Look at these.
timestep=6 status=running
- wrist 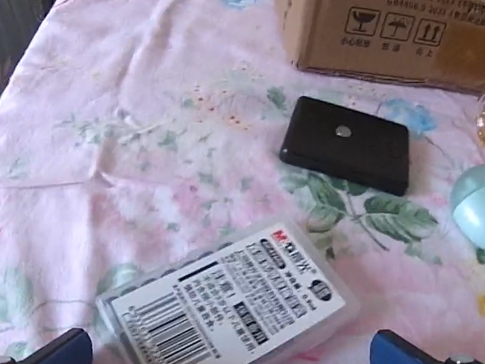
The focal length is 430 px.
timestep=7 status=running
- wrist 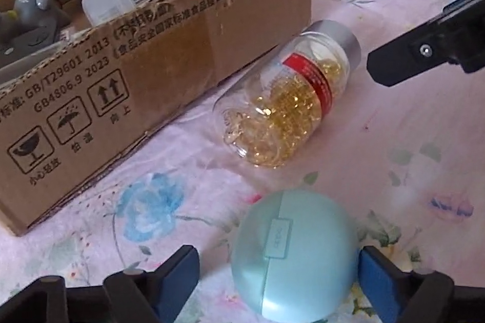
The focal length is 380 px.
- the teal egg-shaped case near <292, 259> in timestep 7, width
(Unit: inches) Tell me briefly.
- That'd be about 2.0in.
